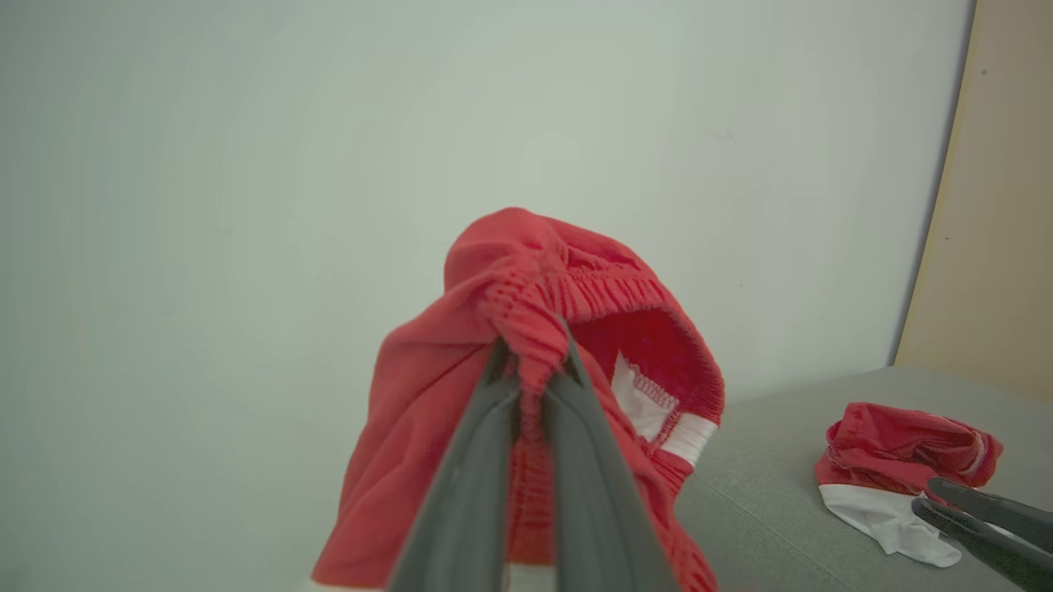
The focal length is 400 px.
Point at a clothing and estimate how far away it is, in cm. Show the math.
Pixel: (897, 446)
Edge pixels: (878, 542), (925, 412)
Size in the image = sqrt((925 - 878)^2 + (542 - 412)^2) = 138 px
True size ≈ 14.9 cm
Distance from the camera = focal length * true size / size in the image = 400 * 14.9 / 138 = 43.2 cm
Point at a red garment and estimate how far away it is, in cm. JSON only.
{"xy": [586, 284], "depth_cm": 12.1}
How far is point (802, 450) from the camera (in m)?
0.56
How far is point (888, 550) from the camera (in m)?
0.39
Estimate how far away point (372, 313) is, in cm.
54.3
